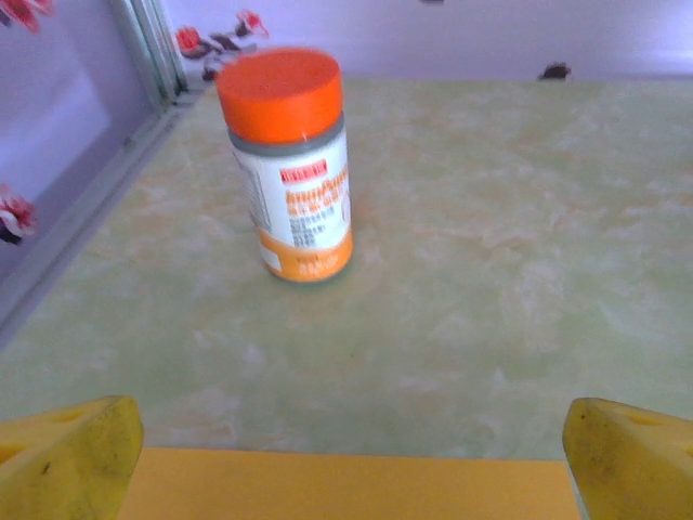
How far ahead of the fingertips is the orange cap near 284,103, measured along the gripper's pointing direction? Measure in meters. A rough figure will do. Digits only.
0.10
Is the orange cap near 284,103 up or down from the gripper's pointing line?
up
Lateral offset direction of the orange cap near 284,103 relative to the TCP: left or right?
left
